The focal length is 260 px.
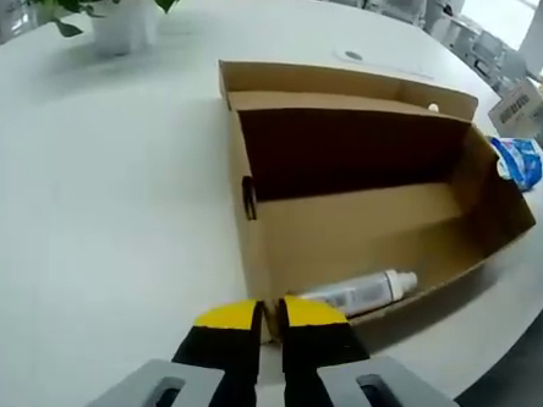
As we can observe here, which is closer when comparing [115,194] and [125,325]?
[125,325]

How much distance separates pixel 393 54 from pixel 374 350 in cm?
67.8

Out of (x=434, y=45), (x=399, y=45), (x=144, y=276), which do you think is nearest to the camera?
(x=144, y=276)

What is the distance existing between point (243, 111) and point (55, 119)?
1.062 ft

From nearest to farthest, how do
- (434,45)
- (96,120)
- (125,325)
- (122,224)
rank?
(125,325) < (122,224) < (96,120) < (434,45)

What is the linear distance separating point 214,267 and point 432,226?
236 mm

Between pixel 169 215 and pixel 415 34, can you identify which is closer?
pixel 169 215

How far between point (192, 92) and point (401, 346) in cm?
39.3

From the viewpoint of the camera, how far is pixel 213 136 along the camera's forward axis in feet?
0.937

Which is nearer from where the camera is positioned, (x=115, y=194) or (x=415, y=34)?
(x=115, y=194)

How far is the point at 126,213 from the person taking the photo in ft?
0.714

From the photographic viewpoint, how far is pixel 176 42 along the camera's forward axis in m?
0.423

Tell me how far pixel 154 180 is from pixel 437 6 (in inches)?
161.74

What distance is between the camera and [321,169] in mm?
248

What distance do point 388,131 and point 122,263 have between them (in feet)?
0.895

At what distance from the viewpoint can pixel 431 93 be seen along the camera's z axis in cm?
30.7

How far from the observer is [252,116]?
7.35 inches

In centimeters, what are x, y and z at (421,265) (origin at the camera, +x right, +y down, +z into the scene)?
(15.0, 6.5, 22.4)

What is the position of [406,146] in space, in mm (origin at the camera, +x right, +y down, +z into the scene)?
(147, -60, 249)

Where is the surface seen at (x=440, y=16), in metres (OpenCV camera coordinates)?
(2.517, -2.682, 2.415)

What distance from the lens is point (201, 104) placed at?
0.316 metres

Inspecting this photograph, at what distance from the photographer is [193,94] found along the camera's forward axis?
32.7 centimetres

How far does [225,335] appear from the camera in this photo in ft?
0.271
